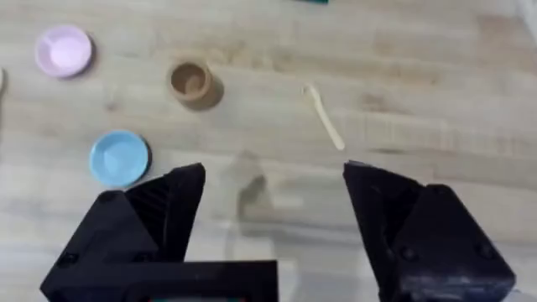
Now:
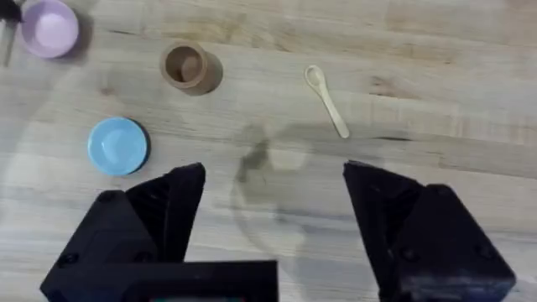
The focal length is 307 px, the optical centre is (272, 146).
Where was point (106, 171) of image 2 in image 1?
[106, 182]
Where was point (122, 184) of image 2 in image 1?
hidden
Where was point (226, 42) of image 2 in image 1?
[228, 64]
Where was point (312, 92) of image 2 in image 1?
[308, 108]
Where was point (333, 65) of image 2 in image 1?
[327, 83]
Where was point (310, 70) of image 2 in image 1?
[305, 88]
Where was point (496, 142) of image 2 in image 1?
[485, 154]
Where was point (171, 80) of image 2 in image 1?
[176, 94]
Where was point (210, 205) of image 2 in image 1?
[208, 217]
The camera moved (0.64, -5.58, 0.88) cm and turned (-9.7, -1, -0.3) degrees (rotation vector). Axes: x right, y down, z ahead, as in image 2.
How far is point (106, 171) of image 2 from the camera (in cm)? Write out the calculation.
Match in image 1: (106, 182)
Lens distortion: small
Without the rotation = (106, 182) rotated by (9.7, 1, 0.3) degrees = (114, 129)
Disparity in y = 129 − 171 = -42 px
Pixels from centre = 129 − 146 = -17 px
Depth = (focal length × move down − pixels from centre × move ahead) ÷ disparity = (307 × (-5.58) − (-17) × 0.88) ÷ (-42) = (-1713.06 − (-14.96)) ÷ (-42) = -1698.1 ÷ (-42) = 40.4 cm
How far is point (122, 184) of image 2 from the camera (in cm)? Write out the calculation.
Match in image 1: hidden, so can't triangulate
Estimated depth ≈ 42.5 cm
